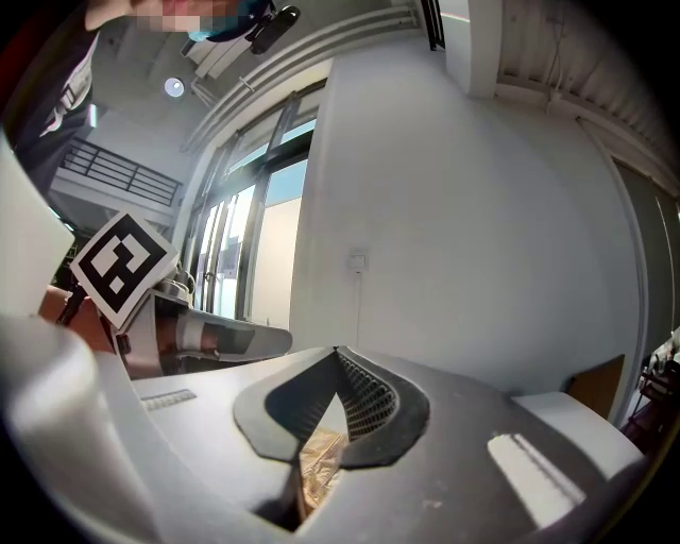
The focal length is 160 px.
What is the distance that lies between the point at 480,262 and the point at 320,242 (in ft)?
2.413

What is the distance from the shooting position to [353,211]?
0.771 metres

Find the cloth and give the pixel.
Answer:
[319,463]

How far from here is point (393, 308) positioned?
2.071 feet

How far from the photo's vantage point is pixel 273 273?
1.343m

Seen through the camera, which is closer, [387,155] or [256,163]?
[387,155]

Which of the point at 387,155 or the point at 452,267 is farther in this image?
the point at 387,155

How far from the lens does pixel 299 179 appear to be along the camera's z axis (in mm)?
1396

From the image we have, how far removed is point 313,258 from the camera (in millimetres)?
830

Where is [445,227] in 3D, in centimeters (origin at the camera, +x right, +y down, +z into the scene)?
(43.7, -17.3, 58.0)

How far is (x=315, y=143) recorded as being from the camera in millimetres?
952

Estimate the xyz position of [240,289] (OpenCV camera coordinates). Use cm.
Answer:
(-100.9, 20.0, 147.2)

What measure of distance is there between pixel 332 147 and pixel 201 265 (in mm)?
2460

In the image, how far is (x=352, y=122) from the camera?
86.0 centimetres

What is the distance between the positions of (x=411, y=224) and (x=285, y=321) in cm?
112.0

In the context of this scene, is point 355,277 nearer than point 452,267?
No

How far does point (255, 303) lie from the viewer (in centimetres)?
140.8

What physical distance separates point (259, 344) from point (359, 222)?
717 millimetres
